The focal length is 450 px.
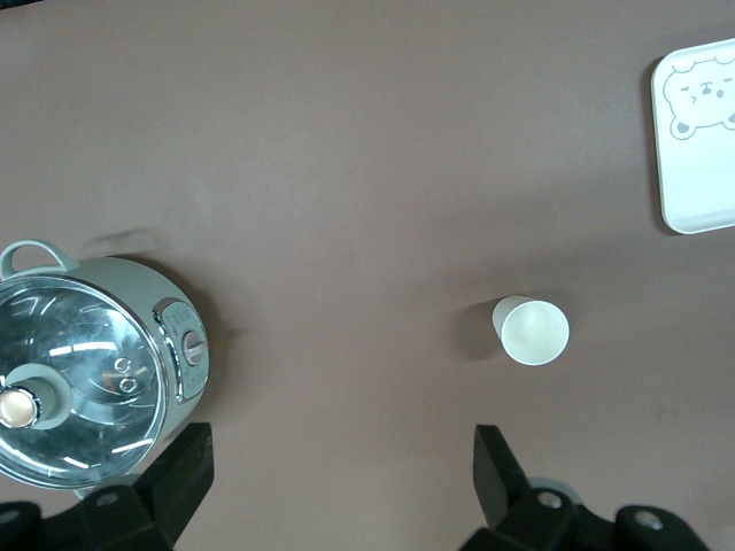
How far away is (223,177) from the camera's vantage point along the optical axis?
56.6 centimetres

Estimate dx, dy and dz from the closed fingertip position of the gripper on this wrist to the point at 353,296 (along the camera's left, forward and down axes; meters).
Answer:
(0.013, 0.425, -0.041)

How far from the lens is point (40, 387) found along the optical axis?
42.9cm

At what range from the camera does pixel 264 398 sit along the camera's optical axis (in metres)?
0.614

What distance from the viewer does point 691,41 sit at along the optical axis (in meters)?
0.532

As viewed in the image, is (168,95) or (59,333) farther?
(168,95)

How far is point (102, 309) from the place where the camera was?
0.492 metres

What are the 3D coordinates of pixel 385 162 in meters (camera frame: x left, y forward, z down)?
(-0.018, 0.560, -0.149)

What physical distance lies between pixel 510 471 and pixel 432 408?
0.513 meters

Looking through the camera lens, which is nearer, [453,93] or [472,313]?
[453,93]

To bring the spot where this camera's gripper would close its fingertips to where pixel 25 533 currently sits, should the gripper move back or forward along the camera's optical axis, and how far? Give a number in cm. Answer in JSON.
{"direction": "back", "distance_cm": 6.8}

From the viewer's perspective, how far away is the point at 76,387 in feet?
1.672

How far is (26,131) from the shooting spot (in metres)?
0.560

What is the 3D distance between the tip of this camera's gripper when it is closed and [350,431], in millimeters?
479

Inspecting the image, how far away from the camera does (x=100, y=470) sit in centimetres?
49.8

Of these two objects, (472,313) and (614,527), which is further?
(472,313)

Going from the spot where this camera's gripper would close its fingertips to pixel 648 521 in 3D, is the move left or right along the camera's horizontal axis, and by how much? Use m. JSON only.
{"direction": "right", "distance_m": 0.069}

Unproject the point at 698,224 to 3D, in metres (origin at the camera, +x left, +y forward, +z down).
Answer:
(-0.416, 0.561, -0.071)

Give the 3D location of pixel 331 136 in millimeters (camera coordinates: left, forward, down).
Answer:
(50, 556, -181)

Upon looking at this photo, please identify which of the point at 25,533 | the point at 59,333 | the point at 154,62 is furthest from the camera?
the point at 154,62

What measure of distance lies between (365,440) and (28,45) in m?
0.663

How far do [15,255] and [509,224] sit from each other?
2.134ft

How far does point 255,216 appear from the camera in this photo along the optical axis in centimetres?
57.4

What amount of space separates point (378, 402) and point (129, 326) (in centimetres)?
32.6

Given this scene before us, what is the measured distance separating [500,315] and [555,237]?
5.03 inches

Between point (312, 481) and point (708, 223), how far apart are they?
0.630 m

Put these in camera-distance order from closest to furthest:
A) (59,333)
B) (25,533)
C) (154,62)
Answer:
1. (25,533)
2. (59,333)
3. (154,62)
